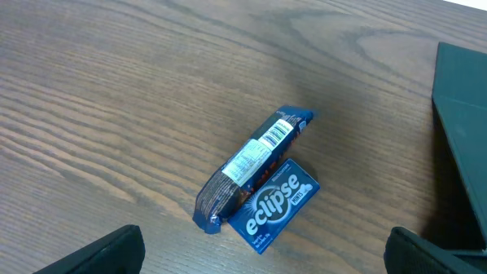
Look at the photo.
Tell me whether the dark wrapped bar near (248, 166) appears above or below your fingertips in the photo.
Above
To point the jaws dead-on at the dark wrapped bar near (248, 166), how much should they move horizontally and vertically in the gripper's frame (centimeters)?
left by 1.1; down by 4.2
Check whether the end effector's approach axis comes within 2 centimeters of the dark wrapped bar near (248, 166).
Nope
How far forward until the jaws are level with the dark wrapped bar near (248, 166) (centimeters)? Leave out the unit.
12.5
